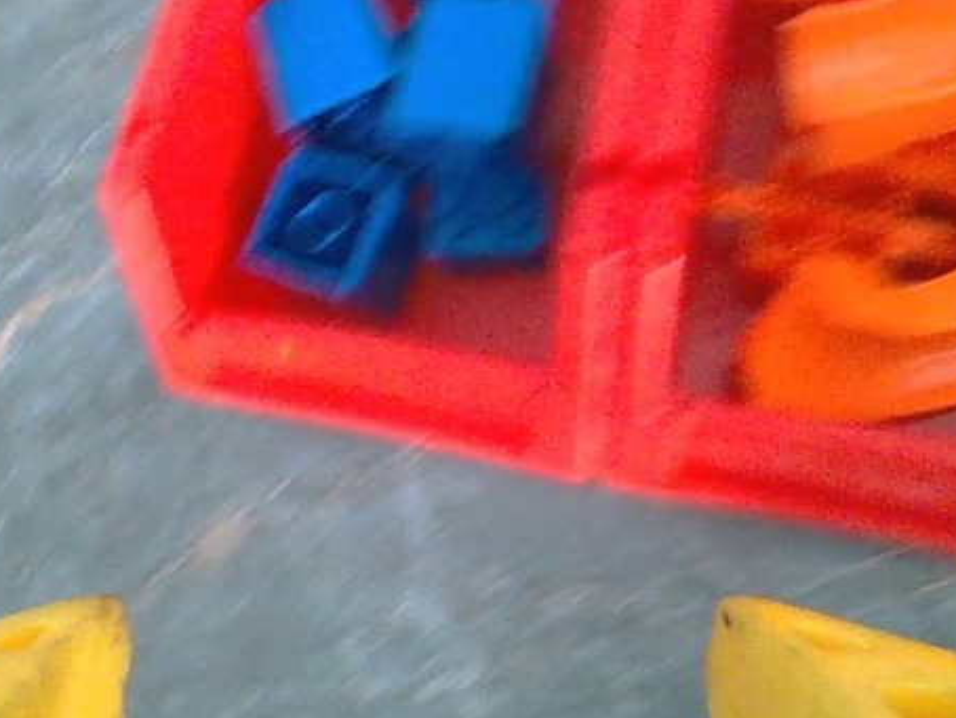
Prompt: A curtain drawn sideways across the camera's view hides the orange arches at (889, 337) sooner than the blue bricks at (388, 104). Was it drawn from the right or left?
Response: Right

Prompt: Which direction, right or left from the camera's perspective, does the orange arches at (889, 337) travel if someone pushes it directly toward the blue bricks at (388, 104)?
Response: Left

